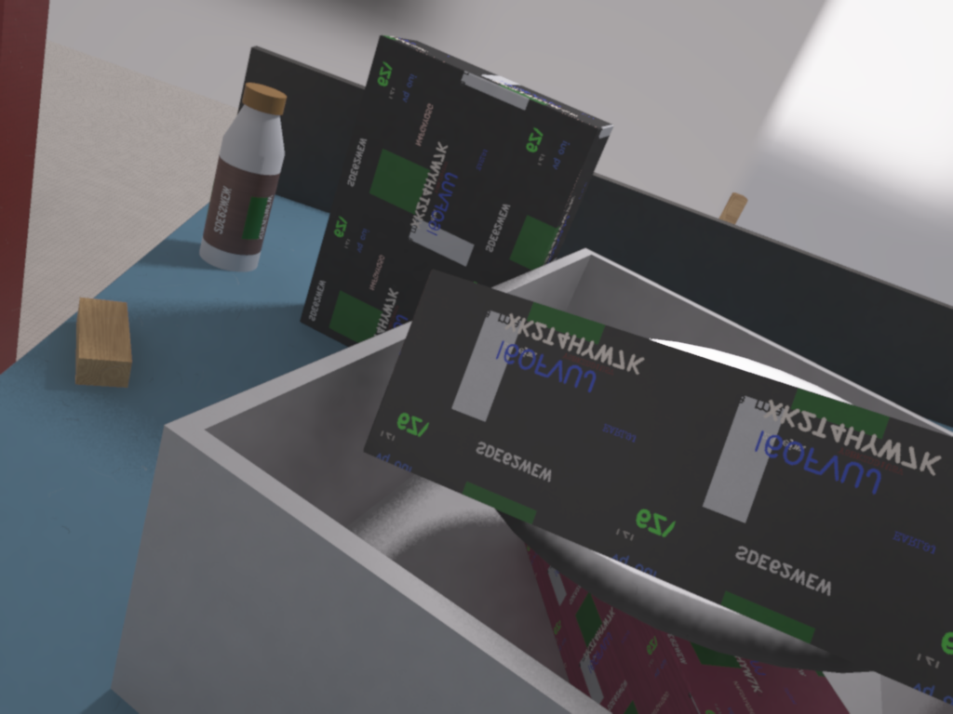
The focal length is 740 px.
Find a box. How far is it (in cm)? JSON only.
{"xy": [445, 188], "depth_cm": 48.8}
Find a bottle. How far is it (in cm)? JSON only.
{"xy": [245, 182], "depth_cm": 56.0}
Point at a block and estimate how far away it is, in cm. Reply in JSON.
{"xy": [102, 343], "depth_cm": 41.9}
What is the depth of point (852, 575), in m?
0.214
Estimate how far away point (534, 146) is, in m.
0.460
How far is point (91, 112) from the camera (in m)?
3.498
